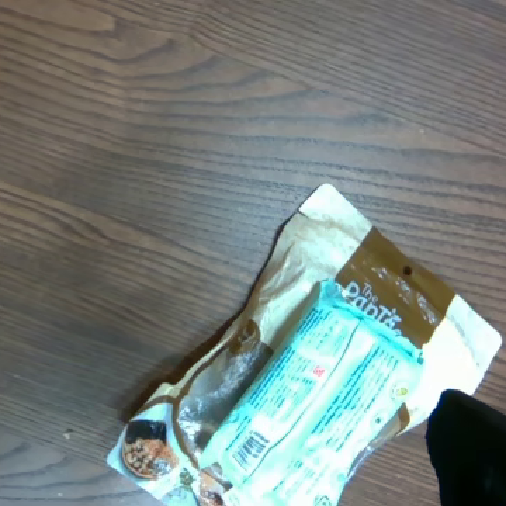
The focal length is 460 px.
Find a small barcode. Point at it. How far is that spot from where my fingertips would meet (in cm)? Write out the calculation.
Where the fingertips would meet: pixel (181, 415), depth ≈ 9.5 cm
Small barcode: pixel (250, 450), depth ≈ 25.6 cm
Forward = object depth - fingertip depth = 25.6 - 9.5 = 16.1 cm
Right of the fingertips ≈ 3.7 cm
Down from the fingertips ≈ 7.7 cm
Straight-line distance = √(forward² + right² + down²) = √(16.1² + 3.7² + 7.7²) = 18.2 cm
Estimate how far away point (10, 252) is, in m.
0.299
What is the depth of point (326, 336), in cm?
25.6
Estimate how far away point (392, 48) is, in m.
0.294
